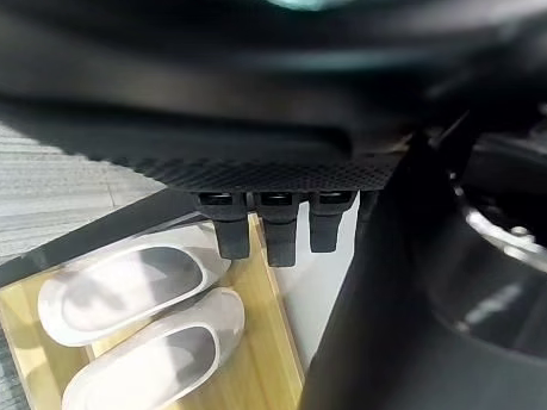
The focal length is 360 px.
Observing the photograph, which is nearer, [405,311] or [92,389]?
[405,311]

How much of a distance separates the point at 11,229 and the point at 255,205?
2.048ft

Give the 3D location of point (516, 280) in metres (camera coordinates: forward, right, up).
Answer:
(0.045, 0.033, -0.010)

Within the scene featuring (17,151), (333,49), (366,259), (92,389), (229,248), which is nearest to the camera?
(333,49)

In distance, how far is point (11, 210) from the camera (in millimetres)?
611

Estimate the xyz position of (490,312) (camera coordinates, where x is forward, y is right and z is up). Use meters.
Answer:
(0.048, 0.031, -0.016)

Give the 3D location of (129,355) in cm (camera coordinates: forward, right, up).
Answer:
(36.0, -13.9, -14.8)

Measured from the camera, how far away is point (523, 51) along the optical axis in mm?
45

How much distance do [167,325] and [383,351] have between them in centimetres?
37.6

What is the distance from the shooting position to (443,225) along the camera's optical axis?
0.05 meters

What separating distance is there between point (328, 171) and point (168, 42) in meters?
0.04

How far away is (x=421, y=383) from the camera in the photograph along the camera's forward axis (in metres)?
0.06

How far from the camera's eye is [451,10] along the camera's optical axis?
4.4cm

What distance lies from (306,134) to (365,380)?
0.05 metres

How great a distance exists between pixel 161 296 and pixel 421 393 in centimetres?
38.4

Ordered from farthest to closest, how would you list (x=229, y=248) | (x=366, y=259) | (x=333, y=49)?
(x=229, y=248) → (x=366, y=259) → (x=333, y=49)

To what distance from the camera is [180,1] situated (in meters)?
0.05

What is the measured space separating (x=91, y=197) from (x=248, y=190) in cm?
69.0

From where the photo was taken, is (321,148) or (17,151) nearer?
(321,148)

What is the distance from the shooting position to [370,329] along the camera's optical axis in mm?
65

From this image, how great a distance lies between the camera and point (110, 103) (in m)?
0.06

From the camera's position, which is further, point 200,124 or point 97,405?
point 97,405

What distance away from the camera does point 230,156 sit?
0.233 ft
